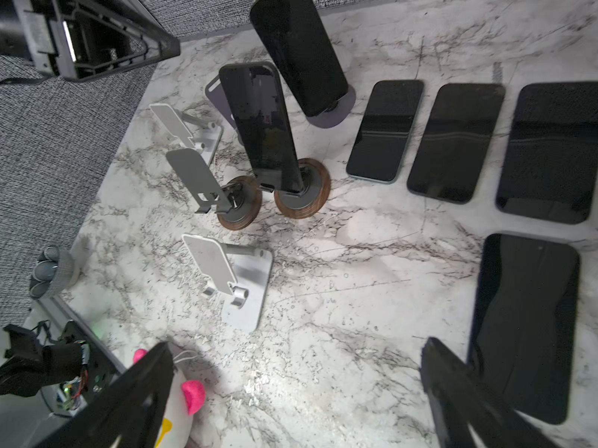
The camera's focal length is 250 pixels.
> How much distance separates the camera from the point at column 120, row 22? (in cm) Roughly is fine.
20 centimeters.
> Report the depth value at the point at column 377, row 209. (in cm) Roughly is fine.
Maybe 33 centimeters.
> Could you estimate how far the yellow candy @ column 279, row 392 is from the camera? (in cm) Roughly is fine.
The camera can't see the yellow candy from here.
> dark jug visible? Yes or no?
no
